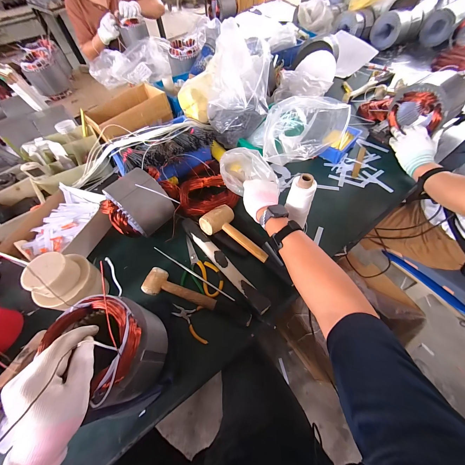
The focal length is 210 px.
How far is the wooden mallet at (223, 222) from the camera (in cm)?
55.1
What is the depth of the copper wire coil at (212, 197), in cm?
63.7
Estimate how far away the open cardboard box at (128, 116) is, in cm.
78.9
